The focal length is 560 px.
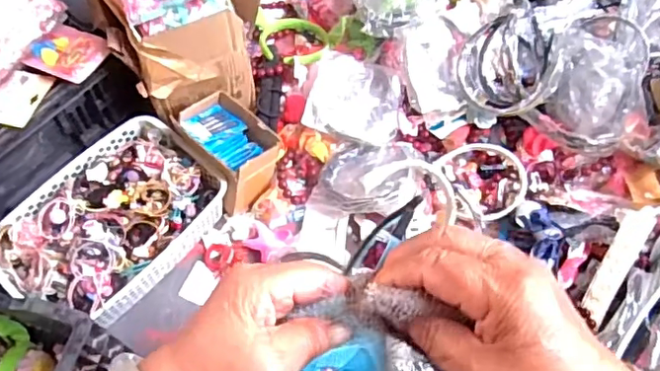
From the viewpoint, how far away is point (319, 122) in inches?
35.20

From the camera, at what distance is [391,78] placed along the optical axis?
94.5 centimetres

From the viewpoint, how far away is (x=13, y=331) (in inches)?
25.00

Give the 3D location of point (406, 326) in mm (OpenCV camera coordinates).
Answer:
(38, 71, 282)

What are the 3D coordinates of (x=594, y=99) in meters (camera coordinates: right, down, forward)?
(0.396, -0.130, 0.851)

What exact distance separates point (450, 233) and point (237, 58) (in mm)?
594

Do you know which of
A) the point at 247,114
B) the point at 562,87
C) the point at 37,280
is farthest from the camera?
the point at 562,87

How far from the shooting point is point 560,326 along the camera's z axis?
24.6 cm

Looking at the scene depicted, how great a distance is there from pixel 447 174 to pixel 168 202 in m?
0.434

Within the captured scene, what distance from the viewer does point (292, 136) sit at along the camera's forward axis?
0.927 m

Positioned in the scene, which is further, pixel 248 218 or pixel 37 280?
pixel 248 218

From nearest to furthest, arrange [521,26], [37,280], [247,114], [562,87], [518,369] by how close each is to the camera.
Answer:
[518,369]
[37,280]
[247,114]
[562,87]
[521,26]

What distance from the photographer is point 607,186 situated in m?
0.896

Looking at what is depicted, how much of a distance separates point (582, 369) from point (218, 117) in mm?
680

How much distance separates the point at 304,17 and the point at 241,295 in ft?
2.750

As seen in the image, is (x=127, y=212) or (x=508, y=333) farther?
(x=127, y=212)

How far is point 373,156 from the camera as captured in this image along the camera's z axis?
902mm

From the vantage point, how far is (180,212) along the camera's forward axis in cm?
77.7

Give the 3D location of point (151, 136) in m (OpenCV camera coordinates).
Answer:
(-0.264, -0.072, 0.834)

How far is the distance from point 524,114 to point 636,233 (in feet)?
0.798

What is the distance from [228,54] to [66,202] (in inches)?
11.70

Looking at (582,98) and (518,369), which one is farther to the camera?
(582,98)

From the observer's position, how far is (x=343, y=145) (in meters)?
0.935
